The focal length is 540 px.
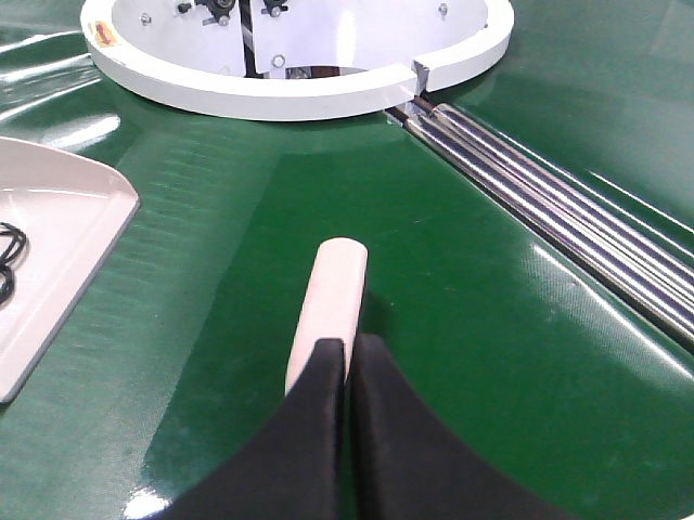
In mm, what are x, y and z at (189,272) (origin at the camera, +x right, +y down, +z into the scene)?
(-131, 26, 453)

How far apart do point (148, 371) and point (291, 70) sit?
3.002 ft

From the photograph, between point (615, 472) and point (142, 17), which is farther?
point (142, 17)

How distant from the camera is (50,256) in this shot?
1.494ft

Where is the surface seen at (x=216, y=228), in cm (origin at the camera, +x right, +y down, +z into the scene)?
(-11.9, -1.2, 49.5)

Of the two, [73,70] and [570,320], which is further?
[73,70]

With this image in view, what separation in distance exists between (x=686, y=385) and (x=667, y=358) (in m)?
0.02

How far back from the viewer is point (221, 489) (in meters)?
0.07

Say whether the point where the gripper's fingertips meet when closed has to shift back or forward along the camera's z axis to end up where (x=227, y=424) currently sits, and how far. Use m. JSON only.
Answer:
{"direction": "forward", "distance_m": 0.234}

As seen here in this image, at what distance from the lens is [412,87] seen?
66.1 centimetres

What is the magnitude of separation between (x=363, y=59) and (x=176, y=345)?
872 mm

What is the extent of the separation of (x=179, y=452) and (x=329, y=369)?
0.457 feet

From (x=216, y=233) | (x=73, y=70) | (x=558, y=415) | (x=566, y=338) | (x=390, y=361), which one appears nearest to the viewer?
(x=390, y=361)

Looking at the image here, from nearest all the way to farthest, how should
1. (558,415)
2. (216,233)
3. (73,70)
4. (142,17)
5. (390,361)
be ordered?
(390,361), (558,415), (216,233), (73,70), (142,17)

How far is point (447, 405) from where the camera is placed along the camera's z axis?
14.56 inches

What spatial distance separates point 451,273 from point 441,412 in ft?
0.44

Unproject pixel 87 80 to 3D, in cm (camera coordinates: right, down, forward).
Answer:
(-32.8, -20.5, 69.0)

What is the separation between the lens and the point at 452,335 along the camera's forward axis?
16.31 inches

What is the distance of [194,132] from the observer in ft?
2.00

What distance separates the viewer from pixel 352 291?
0.37 m

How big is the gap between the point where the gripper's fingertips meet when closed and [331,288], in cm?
25.1

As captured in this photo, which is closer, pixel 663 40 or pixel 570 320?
pixel 570 320

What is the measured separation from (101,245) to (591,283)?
42.3 centimetres

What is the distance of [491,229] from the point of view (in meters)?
0.51

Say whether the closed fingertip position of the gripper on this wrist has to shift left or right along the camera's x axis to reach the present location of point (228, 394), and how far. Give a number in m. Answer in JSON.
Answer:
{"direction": "left", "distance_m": 0.080}

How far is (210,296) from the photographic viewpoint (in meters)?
0.43

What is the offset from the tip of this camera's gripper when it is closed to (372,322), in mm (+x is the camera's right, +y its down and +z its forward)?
(21, 34, 300)
